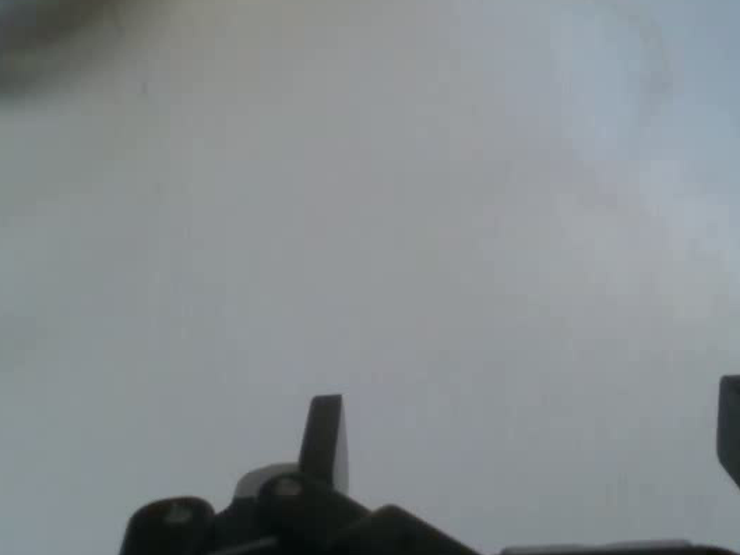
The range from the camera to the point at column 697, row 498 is 33.9 centimeters.
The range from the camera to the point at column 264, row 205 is 37.1 centimeters.
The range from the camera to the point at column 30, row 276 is 36.6 centimeters.
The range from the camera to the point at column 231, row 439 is 34.8 centimeters.
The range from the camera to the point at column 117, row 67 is 38.8 centimeters.
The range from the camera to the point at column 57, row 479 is 34.6 centimeters.
